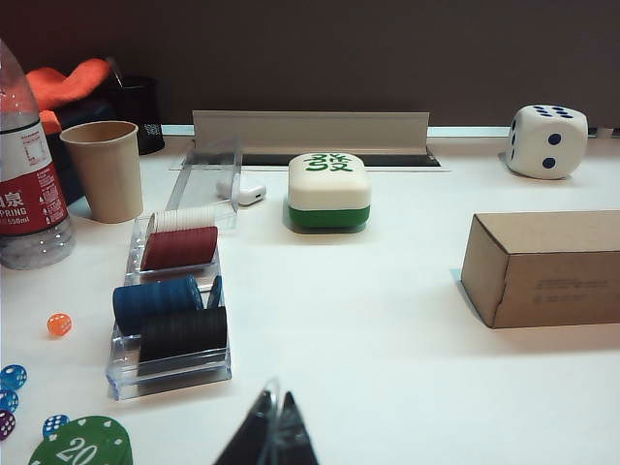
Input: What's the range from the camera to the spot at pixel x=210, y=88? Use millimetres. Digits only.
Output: 694
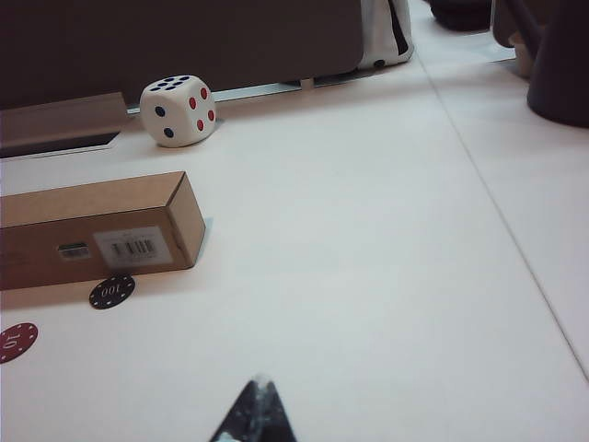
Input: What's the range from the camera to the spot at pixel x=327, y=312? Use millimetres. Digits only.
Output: 310
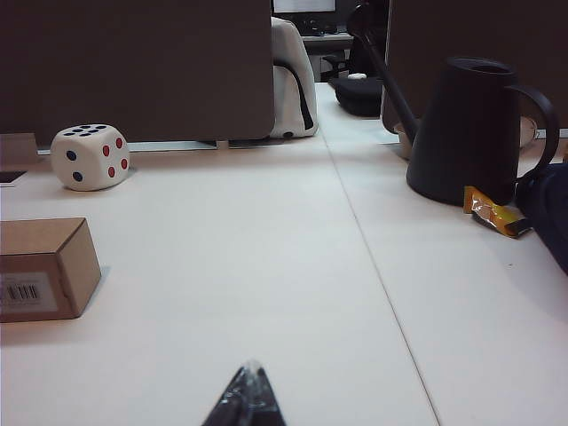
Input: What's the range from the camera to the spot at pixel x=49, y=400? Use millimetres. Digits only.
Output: 279
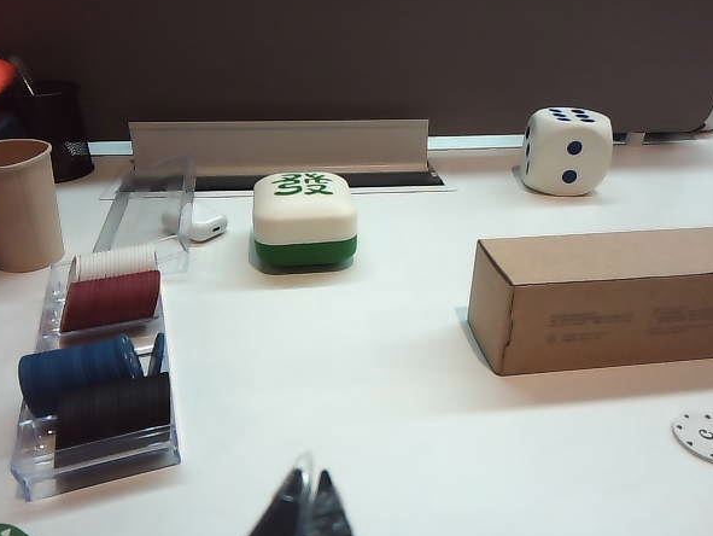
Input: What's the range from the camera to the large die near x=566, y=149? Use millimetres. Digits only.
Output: 594
